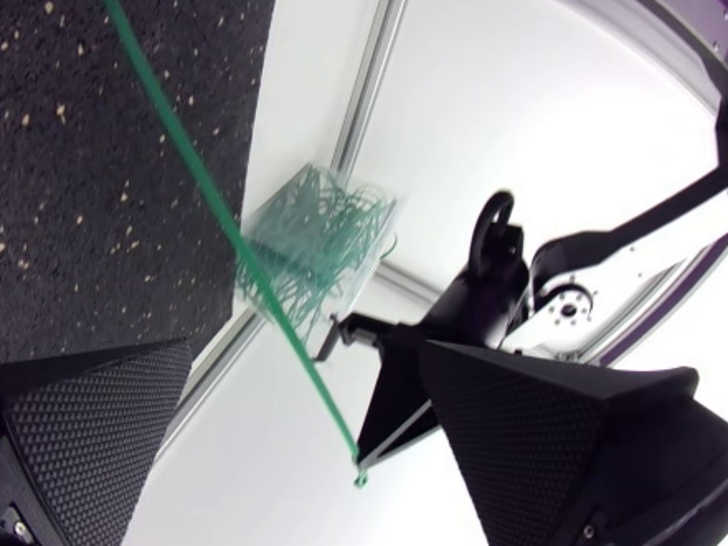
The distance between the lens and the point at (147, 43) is 16 cm.
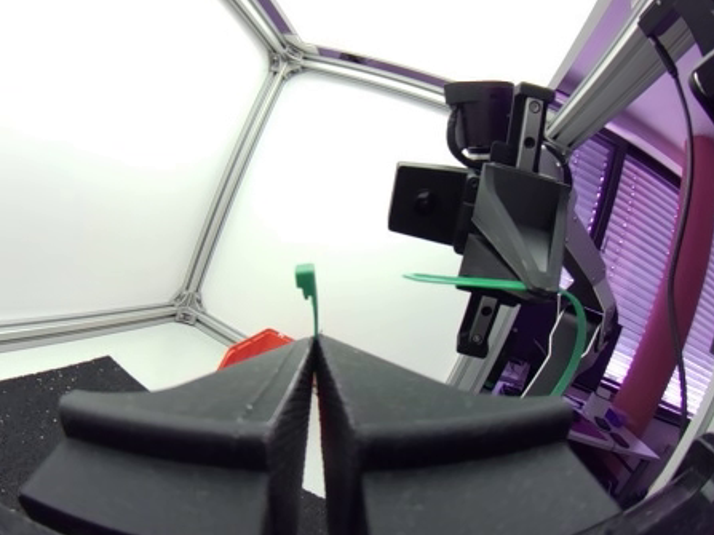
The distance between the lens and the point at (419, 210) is 22 cm.
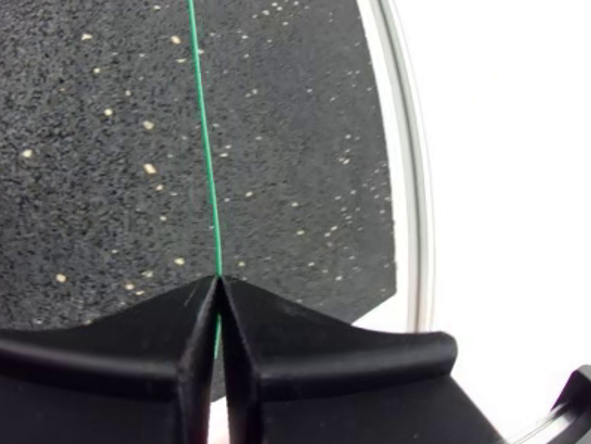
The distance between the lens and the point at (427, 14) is 46 cm.
